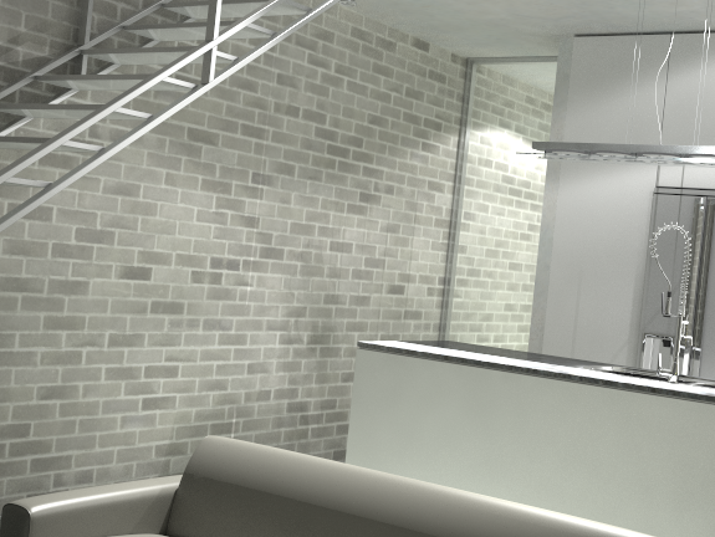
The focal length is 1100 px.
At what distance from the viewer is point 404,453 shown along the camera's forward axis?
17.9 feet

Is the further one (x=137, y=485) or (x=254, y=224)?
(x=254, y=224)

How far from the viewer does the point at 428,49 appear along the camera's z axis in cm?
791

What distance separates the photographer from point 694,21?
21.1 ft

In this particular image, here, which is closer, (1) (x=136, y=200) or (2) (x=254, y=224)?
(1) (x=136, y=200)

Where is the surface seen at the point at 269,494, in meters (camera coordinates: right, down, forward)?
(-0.29, 0.76, 3.73)

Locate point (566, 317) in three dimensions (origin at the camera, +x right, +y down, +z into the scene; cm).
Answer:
(135, 32, 704)

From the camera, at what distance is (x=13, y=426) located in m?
5.37

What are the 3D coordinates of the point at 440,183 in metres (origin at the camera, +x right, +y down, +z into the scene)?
(0.62, -0.64, 8.20)

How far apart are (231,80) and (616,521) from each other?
3.26 m

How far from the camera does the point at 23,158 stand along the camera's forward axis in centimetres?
422

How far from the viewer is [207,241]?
20.7ft

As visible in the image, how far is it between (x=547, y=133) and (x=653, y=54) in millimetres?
1279

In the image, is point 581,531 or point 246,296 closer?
point 581,531

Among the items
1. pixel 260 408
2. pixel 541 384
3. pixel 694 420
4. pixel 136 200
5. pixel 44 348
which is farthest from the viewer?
pixel 260 408

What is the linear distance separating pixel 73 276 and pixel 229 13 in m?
1.55

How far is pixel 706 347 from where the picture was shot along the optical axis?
6.44m

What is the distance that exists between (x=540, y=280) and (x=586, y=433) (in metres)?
2.38

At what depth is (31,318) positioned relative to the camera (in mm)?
5400

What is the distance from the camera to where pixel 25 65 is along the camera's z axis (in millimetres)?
5244

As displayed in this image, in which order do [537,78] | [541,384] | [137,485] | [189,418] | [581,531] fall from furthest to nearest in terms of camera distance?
[537,78]
[189,418]
[541,384]
[137,485]
[581,531]

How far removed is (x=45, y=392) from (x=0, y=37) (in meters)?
1.70

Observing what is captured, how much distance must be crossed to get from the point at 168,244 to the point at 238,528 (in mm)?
2595
